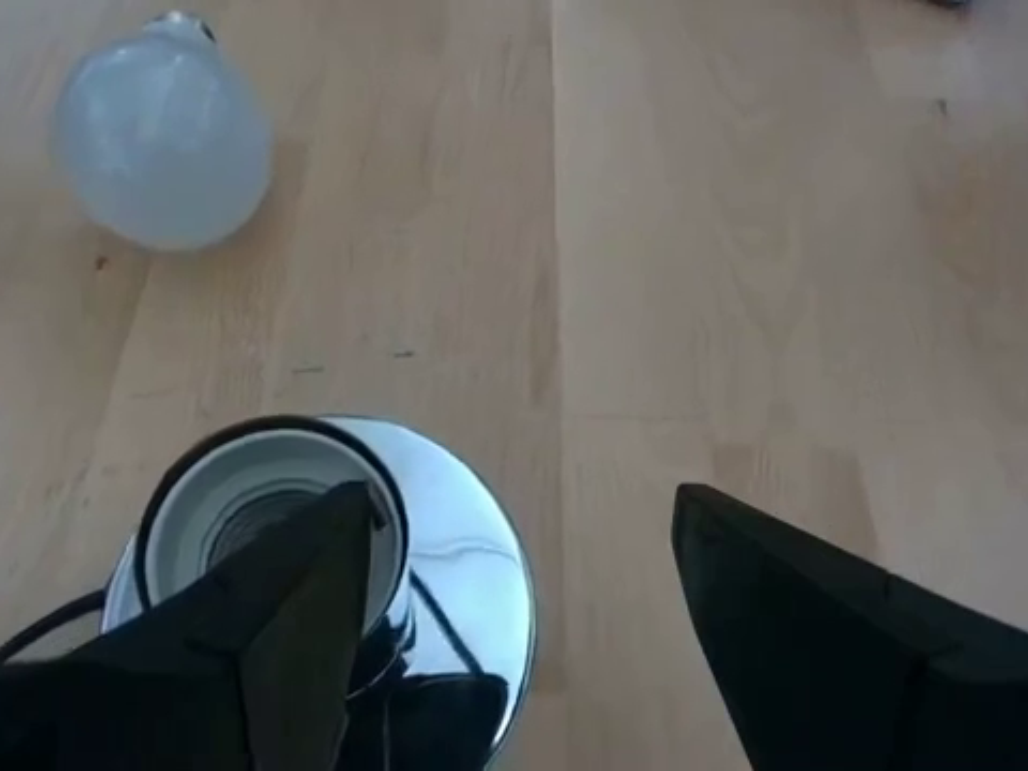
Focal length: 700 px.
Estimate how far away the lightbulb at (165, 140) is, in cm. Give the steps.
Actual size ≈ 5.8 cm
Endpoints: (76, 194), (248, 90)
Size in pixels = √((248 − 76)² + (194 − 90)²) = 201 px
Depth = focal length × actual size ÷ size in pixels = 700 × 5.8 ÷ 201 = 20.2 cm
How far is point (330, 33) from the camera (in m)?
0.274
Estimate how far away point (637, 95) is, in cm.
26.5
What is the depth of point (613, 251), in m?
0.231
